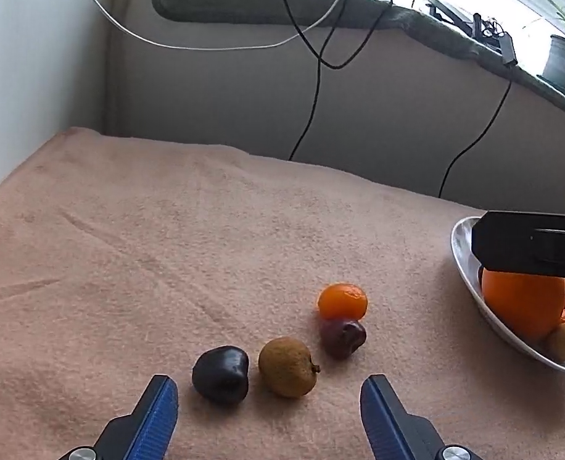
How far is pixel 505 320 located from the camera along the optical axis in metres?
0.22

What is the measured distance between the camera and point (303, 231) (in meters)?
0.29

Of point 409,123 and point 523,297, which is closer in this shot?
point 523,297

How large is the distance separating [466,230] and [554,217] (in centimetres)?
22.4

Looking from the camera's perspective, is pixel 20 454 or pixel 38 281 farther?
pixel 38 281

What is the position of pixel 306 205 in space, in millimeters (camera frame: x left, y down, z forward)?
(-20, -20, 316)

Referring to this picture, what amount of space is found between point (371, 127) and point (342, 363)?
38.0 cm

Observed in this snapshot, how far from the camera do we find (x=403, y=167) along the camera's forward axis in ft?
1.75

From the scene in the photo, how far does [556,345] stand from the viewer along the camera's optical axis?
20.7 cm

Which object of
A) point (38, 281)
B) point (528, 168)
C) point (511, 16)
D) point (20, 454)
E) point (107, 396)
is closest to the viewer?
point (20, 454)

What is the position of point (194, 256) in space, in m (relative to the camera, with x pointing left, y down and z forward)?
(0.056, 0.016, 0.236)

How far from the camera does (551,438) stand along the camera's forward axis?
173 millimetres

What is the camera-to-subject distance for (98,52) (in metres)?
0.39

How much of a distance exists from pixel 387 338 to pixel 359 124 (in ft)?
1.14

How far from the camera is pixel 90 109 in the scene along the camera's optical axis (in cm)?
41.3

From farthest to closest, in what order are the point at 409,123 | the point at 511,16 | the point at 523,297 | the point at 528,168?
the point at 511,16, the point at 528,168, the point at 409,123, the point at 523,297

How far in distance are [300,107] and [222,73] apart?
10.8 centimetres

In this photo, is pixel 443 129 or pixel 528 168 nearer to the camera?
pixel 443 129

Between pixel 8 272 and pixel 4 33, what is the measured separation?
0.17 metres

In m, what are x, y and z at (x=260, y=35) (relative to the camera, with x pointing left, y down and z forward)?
(0.025, -0.243, 0.427)

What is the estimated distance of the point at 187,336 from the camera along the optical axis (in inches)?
7.31

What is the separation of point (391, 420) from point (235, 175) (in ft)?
0.88

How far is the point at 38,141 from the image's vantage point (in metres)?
0.29
